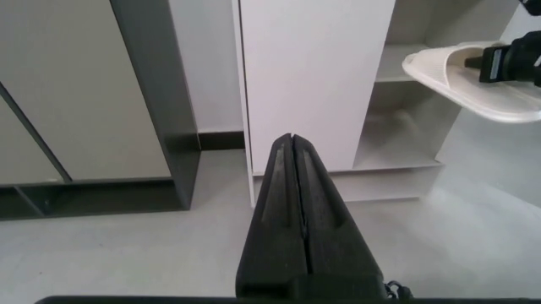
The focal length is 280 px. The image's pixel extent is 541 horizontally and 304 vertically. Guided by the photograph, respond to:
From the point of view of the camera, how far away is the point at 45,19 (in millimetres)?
415

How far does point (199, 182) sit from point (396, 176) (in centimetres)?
55.8

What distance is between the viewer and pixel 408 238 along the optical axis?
0.658m

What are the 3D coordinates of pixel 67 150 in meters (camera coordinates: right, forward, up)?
(-0.427, 0.576, 0.013)

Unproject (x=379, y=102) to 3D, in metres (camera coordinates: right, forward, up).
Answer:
(0.323, 0.812, 0.160)

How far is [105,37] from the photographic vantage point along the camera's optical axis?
17.23 inches

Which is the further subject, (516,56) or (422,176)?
(422,176)

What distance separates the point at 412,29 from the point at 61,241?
101.5cm

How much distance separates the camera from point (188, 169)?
75.0 centimetres

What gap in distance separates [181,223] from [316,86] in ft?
1.546

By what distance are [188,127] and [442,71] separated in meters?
0.602

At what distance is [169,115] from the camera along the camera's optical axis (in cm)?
62.0

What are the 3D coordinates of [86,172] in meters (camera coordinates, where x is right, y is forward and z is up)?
(-0.415, 0.619, -0.036)

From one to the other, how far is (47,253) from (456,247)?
0.961 metres

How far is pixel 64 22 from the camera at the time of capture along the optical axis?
1.375ft

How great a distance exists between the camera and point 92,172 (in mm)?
621

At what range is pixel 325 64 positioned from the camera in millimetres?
485

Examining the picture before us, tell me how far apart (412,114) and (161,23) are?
663 millimetres

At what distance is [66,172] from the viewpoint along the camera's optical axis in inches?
24.25

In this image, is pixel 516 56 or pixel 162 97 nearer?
pixel 516 56
